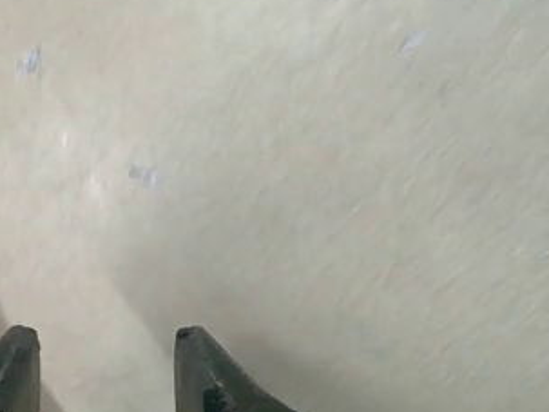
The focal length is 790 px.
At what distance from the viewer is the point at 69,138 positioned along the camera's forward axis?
17.0 cm

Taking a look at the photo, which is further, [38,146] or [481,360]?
[38,146]

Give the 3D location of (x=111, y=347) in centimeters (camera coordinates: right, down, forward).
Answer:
(-3.6, 3.2, 17.2)

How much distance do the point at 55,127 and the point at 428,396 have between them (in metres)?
0.095

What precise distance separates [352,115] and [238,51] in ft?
0.084

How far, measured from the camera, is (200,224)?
0.537 feet

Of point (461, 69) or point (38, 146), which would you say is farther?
point (38, 146)

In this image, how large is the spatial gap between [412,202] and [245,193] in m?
0.032

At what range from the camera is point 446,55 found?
15.0cm

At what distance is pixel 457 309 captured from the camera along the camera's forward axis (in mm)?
152

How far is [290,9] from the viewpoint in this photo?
15.6 cm

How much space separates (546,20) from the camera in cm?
14.5

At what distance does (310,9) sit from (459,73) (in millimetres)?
29

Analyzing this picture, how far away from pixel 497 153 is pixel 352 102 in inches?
1.06

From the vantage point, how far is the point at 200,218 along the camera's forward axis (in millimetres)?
164

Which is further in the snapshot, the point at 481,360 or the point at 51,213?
the point at 51,213

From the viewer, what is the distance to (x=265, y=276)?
6.34 inches

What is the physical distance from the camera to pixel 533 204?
14.8 cm

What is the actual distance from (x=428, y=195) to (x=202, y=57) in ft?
0.169

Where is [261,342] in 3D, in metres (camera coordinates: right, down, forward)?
(-0.003, 0.028, 0.162)

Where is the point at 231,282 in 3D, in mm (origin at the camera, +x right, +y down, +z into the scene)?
(-9, 16, 163)
